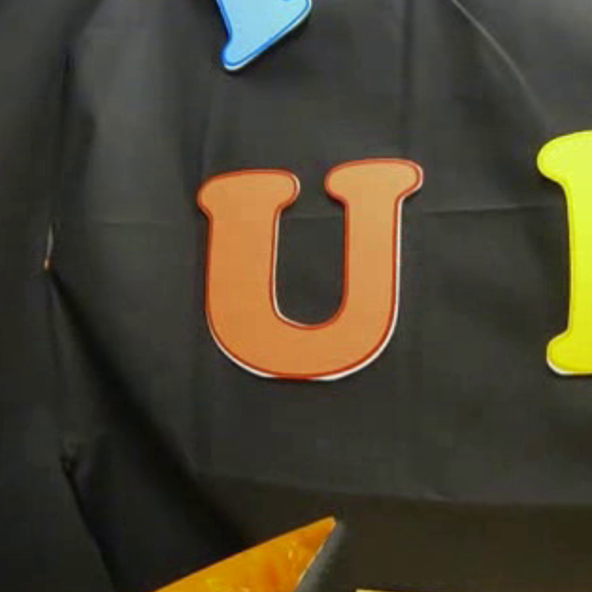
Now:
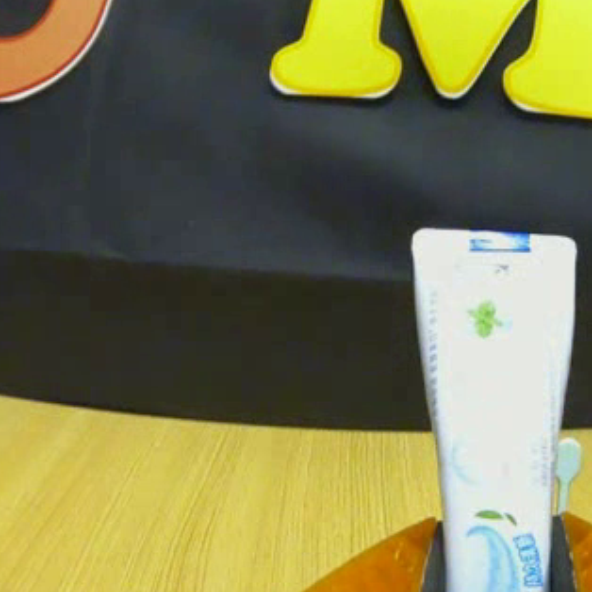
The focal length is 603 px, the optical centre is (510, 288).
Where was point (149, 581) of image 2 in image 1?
out of view
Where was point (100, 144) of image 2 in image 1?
[421, 411]
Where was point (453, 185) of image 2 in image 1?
out of view
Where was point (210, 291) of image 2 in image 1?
[520, 515]
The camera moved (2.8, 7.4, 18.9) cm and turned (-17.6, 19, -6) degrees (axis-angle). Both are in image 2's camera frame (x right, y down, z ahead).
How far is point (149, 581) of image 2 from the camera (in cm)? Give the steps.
Match in image 1: out of view, so can't triangulate
Depth by eye ≈ 29.9 cm
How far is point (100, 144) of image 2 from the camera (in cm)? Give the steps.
Match in image 1: (421, 411)
Lens distortion: too large to triangulate
Depth by eye ≈ 40.9 cm
